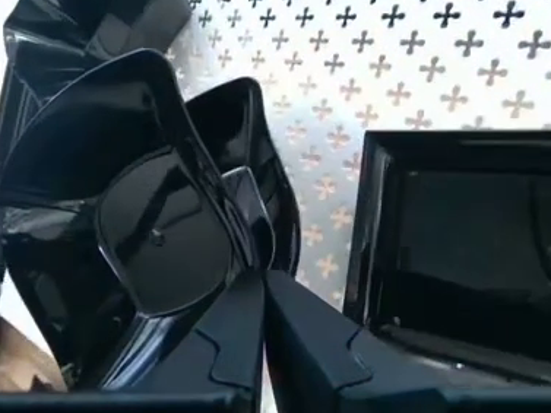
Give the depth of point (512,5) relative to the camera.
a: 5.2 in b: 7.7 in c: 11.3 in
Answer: a
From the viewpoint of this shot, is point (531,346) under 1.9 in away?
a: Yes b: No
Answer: b
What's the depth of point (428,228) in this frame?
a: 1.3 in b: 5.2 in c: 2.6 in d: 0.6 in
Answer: b
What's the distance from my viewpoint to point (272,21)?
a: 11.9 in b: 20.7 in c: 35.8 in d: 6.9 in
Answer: d
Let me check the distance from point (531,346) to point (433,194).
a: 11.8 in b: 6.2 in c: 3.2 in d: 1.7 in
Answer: d
